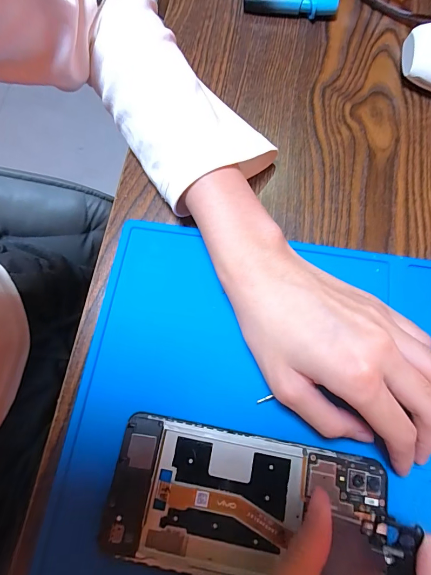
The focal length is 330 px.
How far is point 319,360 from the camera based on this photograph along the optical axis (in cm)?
16.0

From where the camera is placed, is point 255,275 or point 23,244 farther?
point 23,244

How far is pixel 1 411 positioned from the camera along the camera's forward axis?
0.341 meters

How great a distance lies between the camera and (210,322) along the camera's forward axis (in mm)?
224

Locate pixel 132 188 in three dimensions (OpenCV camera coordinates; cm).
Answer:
(-6.3, -7.6, 25.2)

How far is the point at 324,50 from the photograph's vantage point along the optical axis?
278mm

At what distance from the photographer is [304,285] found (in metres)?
0.179

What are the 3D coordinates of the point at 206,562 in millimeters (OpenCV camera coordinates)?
(-4, 145, 186)

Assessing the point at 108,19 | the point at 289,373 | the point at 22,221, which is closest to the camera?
the point at 289,373

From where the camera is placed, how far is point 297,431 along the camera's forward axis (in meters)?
0.201

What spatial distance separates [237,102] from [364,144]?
0.109m

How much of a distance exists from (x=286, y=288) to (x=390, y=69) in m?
0.236

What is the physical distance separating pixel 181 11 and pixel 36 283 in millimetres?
330

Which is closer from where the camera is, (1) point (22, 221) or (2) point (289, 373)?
(2) point (289, 373)

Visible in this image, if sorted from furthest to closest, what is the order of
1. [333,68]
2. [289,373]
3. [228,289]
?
[333,68]
[228,289]
[289,373]

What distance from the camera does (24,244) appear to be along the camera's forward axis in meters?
0.471

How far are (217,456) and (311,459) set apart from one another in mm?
54

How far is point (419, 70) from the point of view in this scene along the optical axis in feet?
0.806

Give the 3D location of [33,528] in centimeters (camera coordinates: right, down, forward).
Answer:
(-10.1, 13.5, 19.9)

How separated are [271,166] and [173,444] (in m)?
0.202

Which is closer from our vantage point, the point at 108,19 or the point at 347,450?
the point at 347,450

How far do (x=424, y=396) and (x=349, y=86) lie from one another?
0.246m

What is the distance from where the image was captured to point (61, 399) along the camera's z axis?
0.215 meters
